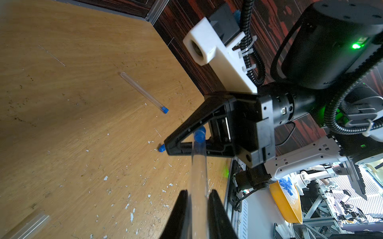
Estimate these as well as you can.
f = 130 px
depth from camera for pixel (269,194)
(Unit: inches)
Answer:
30.2 inches
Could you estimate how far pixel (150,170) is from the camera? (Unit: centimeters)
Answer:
31.2 centimeters
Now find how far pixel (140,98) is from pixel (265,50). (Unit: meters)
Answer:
0.552 meters
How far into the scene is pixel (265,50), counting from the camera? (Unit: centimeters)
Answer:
58.5 centimeters
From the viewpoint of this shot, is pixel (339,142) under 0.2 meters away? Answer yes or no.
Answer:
no
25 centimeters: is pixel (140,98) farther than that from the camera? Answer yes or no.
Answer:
yes
